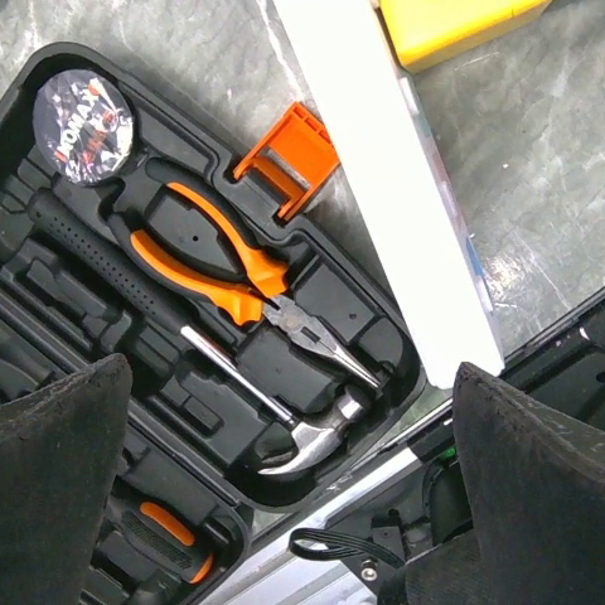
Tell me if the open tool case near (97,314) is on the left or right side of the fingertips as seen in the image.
left
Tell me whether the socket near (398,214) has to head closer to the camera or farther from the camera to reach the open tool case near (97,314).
farther
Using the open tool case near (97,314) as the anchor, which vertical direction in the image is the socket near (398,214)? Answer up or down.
up
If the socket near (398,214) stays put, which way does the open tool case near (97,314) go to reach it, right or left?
right
